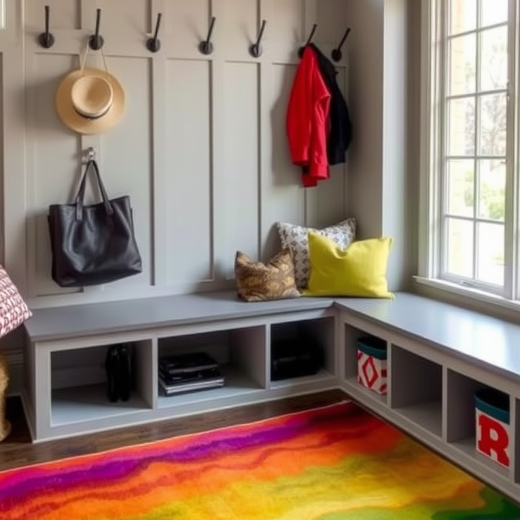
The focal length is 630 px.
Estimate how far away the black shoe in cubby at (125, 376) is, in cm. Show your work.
Edges: (125, 344), (126, 401)
Physical size ≈ 26.7 cm
Apparent size = √((126 - 125)² + (401 - 344)²) = 57 px
Depth = focal length × physical size / apparent size = 630 × 26.7 / 57 = 295.1 cm
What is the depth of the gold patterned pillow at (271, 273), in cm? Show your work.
Edges: (234, 275), (295, 275)
Physical size ≈ 30.6 cm
Apparent size = 295 - 234 = 61 px
Depth = focal length × physical size / apparent size = 630 × 30.6 / 61 = 316.0 cm
